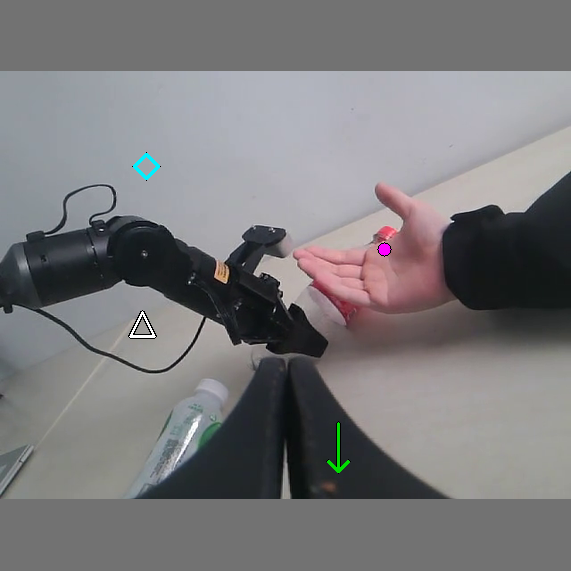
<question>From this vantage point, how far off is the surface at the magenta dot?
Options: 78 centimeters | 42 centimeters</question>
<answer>42 centimeters</answer>
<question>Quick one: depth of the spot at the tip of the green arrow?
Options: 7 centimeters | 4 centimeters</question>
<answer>7 centimeters</answer>
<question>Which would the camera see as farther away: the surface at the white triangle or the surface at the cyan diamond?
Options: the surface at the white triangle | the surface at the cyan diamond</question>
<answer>the surface at the white triangle</answer>
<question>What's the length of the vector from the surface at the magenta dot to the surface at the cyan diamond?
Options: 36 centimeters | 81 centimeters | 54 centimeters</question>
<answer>54 centimeters</answer>
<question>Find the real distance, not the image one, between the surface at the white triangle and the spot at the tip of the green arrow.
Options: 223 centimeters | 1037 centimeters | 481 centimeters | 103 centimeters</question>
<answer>103 centimeters</answer>
